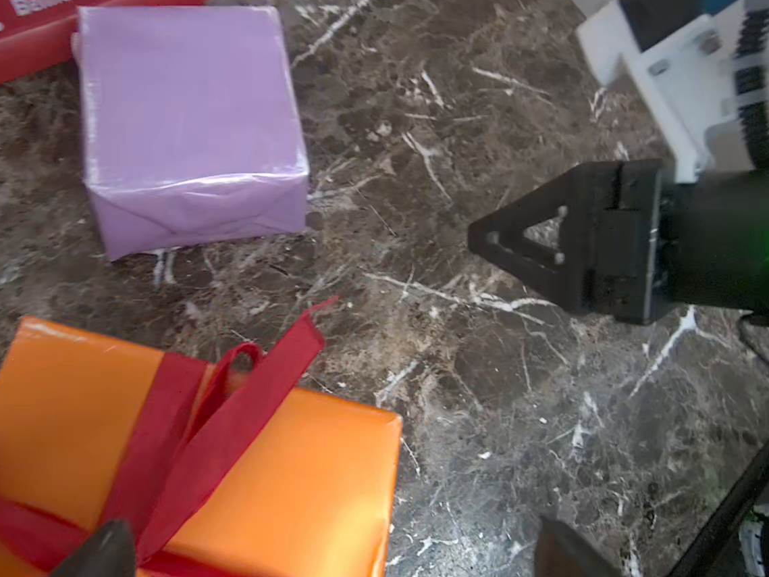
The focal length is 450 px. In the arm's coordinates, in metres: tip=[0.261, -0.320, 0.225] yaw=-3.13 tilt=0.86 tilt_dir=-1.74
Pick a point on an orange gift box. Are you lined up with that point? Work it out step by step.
Orange gift box: pixel (264, 481)
Spot straight below the gripper: (282, 514)
Offset right in the image ≈ -0.008 m
Offset up in the image ≈ 0.013 m
Image right, in the arm's axes = (cos(yaw), sin(yaw)) = (cos(-3.13), sin(-3.13)) = (-1.000, -0.012)
Image up, in the arm's axes = (-sin(yaw), cos(yaw)) = (0.012, -1.000)
Move = offset right * image right + offset up * image up = -0.008 * (-1.000, -0.012) + 0.013 * (0.012, -1.000) = (0.008, -0.013) m
New position = tip + move = (0.261, -0.320) + (0.008, -0.013) = (0.269, -0.333) m
Length of the move = sqrt(0.008^2 + (-0.013)^2) = 0.015 m
Lined up (within 0.02 m)? 0.015 < 0.02, so yes
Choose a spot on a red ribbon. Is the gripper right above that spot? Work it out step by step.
Red ribbon: pixel (223, 418)
Spot straight below the gripper: (282, 514)
Offset right in the image ≈ -0.027 m
Offset up in the image ≈ 0.035 m
Image right, in the arm's axes = (cos(yaw), sin(yaw)) = (cos(-3.13), sin(-3.13)) = (-1.000, -0.012)
Image up, in the arm's axes = (-sin(yaw), cos(yaw)) = (0.012, -1.000)
Move = offset right * image right + offset up * image up = -0.027 * (-1.000, -0.012) + 0.035 * (0.012, -1.000) = (0.027, -0.035) m
New position = tip + move = (0.261, -0.320) + (0.027, -0.035) = (0.288, -0.355) m
Length of the move = sqrt(0.027^2 + (-0.035)^2) = 0.044 m
Lined up (within 0.02 m)? 0.044 >= 0.02, so no
